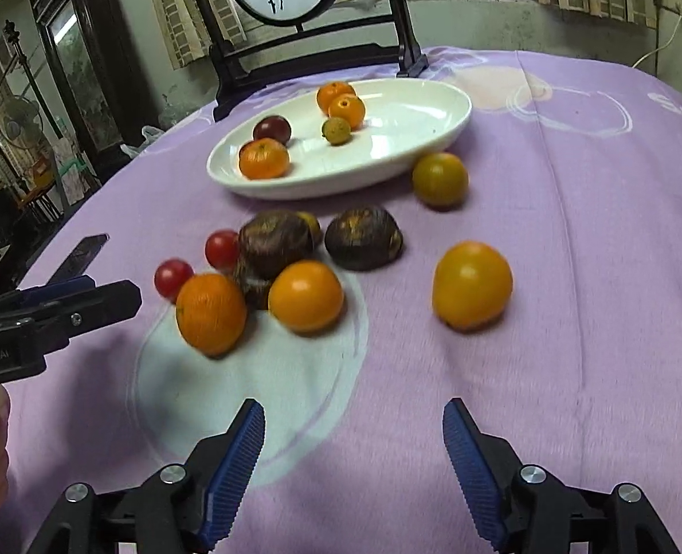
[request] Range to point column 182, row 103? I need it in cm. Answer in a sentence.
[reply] The photo places point column 182, row 103 at a depth of 142.1 cm.
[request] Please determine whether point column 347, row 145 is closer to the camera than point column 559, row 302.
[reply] No
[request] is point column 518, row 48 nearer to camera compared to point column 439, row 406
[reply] No
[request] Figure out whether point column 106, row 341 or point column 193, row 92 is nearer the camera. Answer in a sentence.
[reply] Between point column 193, row 92 and point column 106, row 341, the one closer to the camera is point column 106, row 341.
